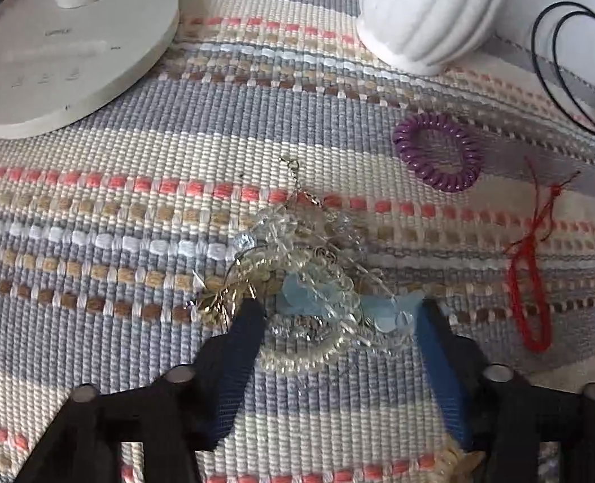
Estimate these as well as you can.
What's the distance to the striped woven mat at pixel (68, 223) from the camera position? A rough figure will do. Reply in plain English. Estimated at 5 inches.
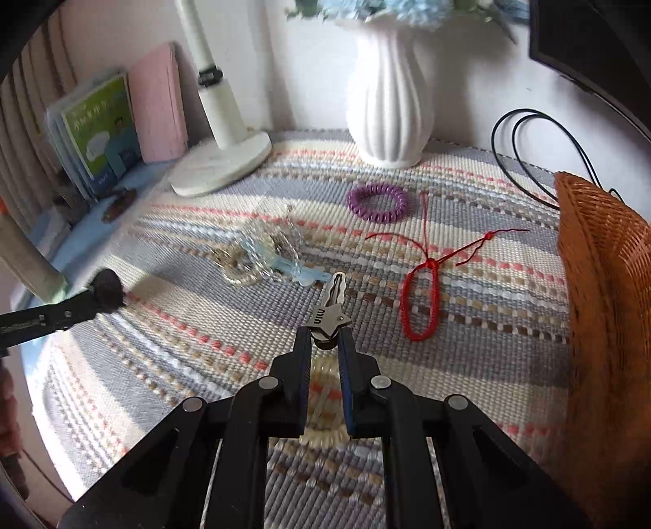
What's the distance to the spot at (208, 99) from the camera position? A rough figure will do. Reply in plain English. Estimated at 10 inches.
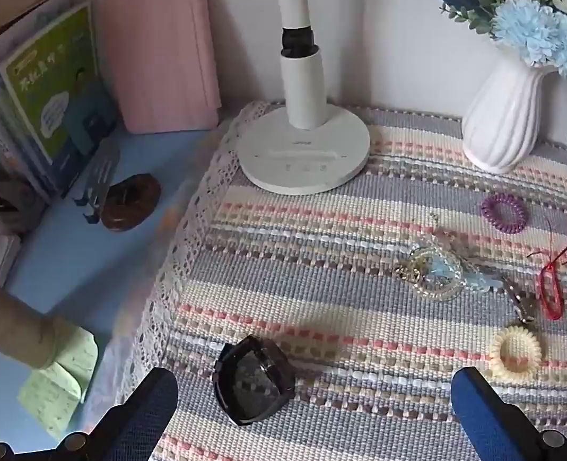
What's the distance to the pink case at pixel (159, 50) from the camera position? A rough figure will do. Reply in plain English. Estimated at 15 inches.
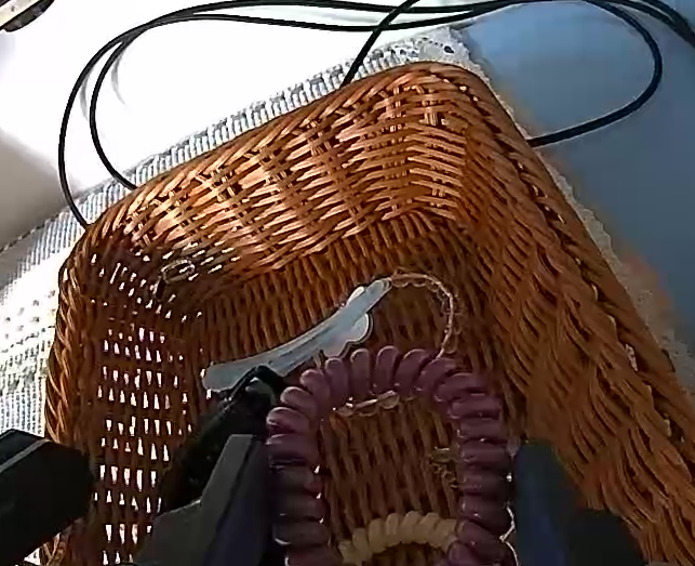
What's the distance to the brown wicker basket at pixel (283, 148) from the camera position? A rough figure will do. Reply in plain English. Estimated at 11 inches.
